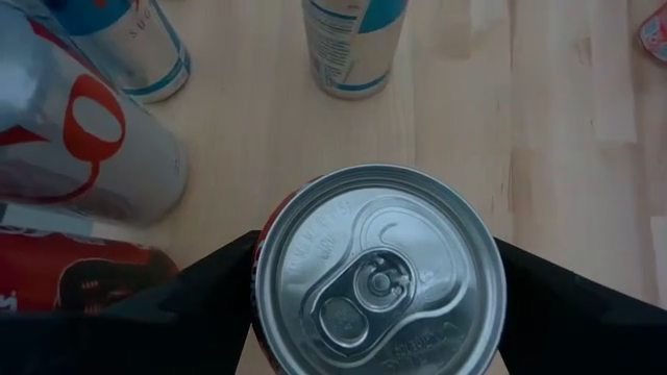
which of the spot at pixel <440, 36> and the red cola can at <380, 276> does the camera see from farther away
Use a full sentence.
Of the spot at pixel <440, 36> and the red cola can at <380, 276>, the camera is farther from the spot at pixel <440, 36>.
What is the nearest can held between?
Two dark gripper fingers
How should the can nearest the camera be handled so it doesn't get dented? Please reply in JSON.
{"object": "nearest can", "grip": "around the sides", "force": "gentle", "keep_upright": true, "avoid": "squeezing hard or pulling the tab"}
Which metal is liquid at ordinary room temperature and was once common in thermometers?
Mercury
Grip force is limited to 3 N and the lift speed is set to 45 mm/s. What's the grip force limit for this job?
The grip force is limited to 3 N.
The spot at pixel <272, 32> vs the silver can at <72, 135>, which is nearer the lens? Use a full sentence.
Measured from the camera, the closer of the spot at pixel <272, 32> and the silver can at <72, 135> is the silver can at <72, 135>.
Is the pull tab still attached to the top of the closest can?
Yes, the pull tab is still attached to its top.
The spot at pixel <154, 271> or the spot at pixel <192, 247>, farther from camera? Use a full sentence.
From the camera's viewpoint, the farther of the spot at pixel <154, 271> and the spot at pixel <192, 247> is the spot at pixel <192, 247>.
